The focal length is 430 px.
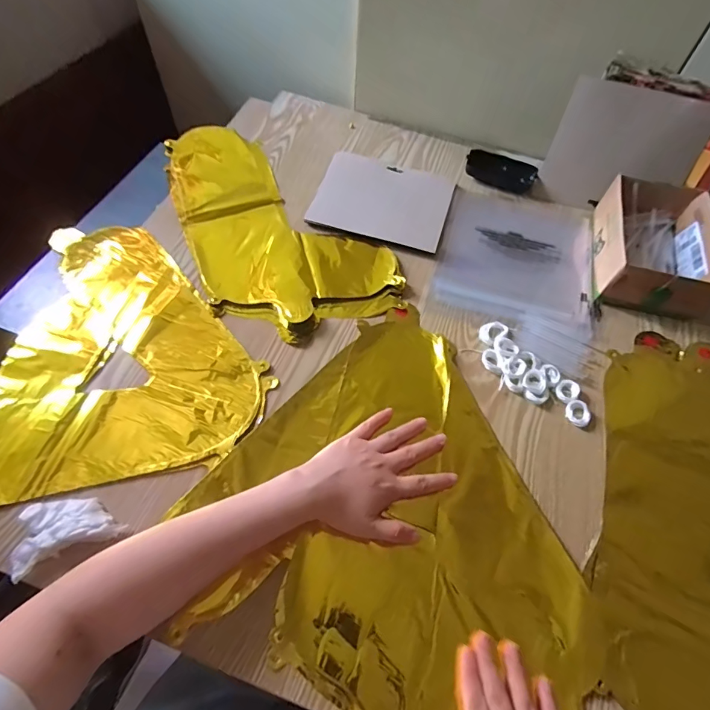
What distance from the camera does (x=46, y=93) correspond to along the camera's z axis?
862mm

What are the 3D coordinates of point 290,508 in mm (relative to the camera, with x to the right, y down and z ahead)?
(-56, 132, 369)

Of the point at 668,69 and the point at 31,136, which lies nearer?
the point at 668,69

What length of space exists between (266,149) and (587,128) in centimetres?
49.6

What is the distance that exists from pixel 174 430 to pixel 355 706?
11.76 inches

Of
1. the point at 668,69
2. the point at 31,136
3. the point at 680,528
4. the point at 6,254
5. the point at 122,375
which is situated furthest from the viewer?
the point at 6,254

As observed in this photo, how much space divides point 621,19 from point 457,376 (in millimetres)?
532

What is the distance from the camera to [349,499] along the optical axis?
1.283 feet

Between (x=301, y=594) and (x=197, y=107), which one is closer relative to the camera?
(x=301, y=594)

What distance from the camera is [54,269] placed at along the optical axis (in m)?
0.601

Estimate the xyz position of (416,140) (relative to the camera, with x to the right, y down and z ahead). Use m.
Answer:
(0.107, -0.373, 0.749)

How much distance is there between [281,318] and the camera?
53.2 cm

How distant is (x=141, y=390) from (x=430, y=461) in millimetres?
325

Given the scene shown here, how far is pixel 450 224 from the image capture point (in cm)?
63.6

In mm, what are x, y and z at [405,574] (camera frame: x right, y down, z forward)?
(47, 201, 394)

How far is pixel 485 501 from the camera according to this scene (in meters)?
0.429

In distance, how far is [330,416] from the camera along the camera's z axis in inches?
18.63

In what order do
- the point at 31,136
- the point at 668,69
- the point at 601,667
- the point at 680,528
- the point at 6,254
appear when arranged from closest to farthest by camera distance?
the point at 601,667 < the point at 680,528 < the point at 668,69 < the point at 31,136 < the point at 6,254

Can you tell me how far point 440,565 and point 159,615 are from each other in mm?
242

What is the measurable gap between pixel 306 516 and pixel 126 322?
327 mm

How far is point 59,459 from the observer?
43.3 centimetres

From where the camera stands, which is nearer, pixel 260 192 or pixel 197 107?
pixel 260 192

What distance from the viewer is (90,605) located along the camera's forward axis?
1.018 ft
